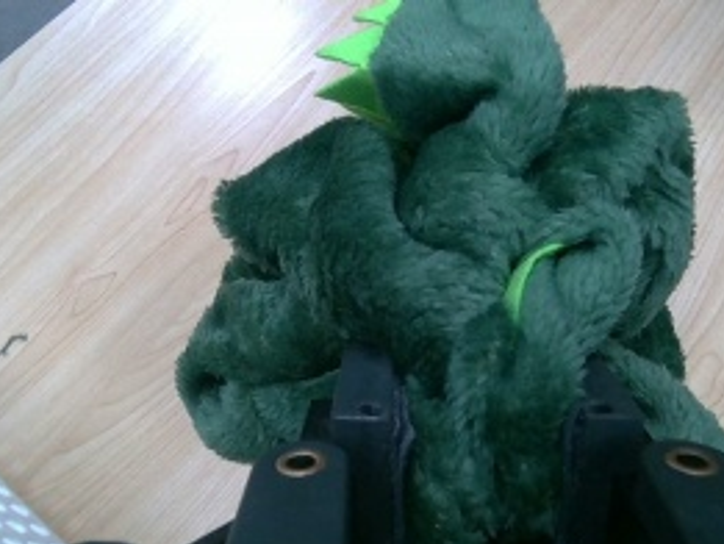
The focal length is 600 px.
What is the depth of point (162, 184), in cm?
34.6
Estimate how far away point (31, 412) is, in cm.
29.8
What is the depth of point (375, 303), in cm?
8.2
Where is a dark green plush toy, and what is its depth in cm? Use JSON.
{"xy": [459, 231], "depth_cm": 8.0}
